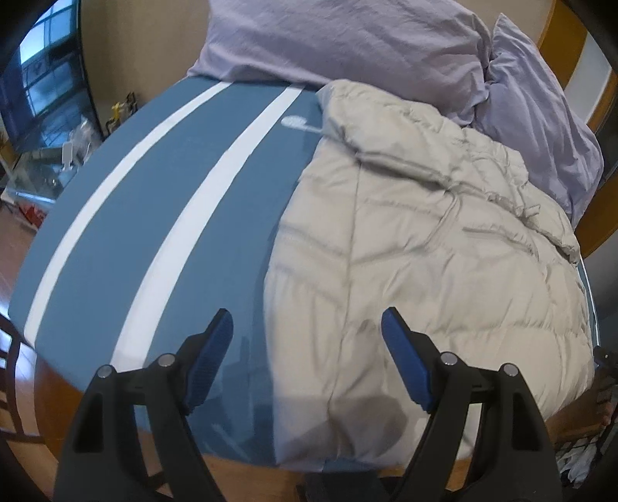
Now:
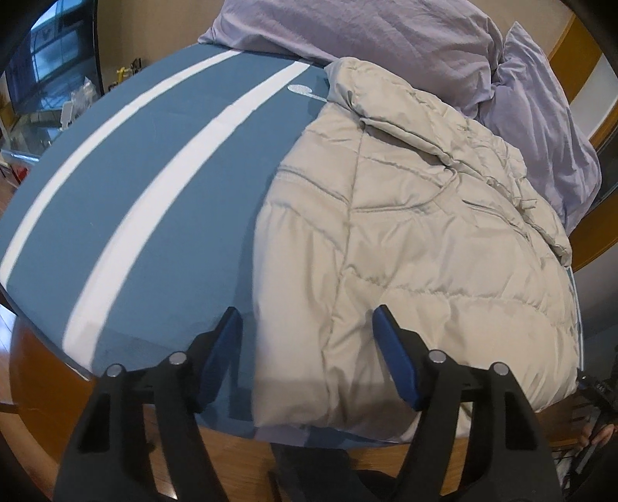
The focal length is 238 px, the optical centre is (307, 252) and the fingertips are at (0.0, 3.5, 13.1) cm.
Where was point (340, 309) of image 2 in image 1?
[343, 365]
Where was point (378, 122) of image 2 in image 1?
[374, 157]
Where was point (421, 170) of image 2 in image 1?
[420, 202]
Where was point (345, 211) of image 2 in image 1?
[344, 268]
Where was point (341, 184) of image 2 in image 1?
[340, 238]
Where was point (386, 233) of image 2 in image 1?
[386, 283]
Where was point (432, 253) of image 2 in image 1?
[432, 294]
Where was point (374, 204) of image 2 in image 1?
[373, 253]
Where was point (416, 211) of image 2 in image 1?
[415, 254]
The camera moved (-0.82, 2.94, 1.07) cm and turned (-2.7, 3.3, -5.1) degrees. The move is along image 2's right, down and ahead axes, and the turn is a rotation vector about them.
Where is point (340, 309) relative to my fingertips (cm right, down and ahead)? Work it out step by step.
Same point in image 1: (343, 365)
Lens distortion: too large to triangulate
Depth by eye ≈ 10.8 cm
Right of the camera = (x - centre x) × depth / focal length = (340 - 307) × 10.8 / 238 = 1.5 cm
Down from the camera = (y - centre y) × depth / focal length = (309 - 252) × 10.8 / 238 = 2.6 cm
Offset = (right, down, depth) - fingertips = (1.5, 2.6, 10.8) - (0.0, 3.5, 13.1) = (1.5, -0.9, -2.3) cm
Is that point where the fingertips would close? maybe
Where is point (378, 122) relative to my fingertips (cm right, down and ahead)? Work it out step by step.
Same point in image 1: (374, 157)
Lens distortion: too large to triangulate
Depth by eye ≈ 19.8 cm
Right of the camera ≈ 6.9 cm
Down from the camera ≈ -12.5 cm
Offset = (right, down, depth) - fingertips = (6.9, -12.5, 19.8) - (0.0, 3.5, 13.1) = (6.9, -16.0, 6.7) cm
Is that point where the fingertips would close? no
